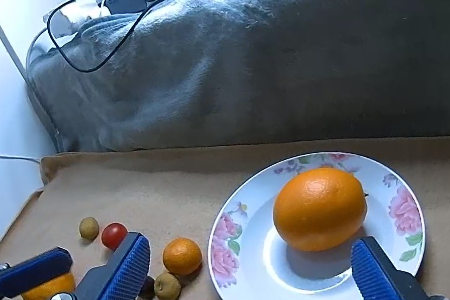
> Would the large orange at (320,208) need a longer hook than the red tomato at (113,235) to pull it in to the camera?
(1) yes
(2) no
2
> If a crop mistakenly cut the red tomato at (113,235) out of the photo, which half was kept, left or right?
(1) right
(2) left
1
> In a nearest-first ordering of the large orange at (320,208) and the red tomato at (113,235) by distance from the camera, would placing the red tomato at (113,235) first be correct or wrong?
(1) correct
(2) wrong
2
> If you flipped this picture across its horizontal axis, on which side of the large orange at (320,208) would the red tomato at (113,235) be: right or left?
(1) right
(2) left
2
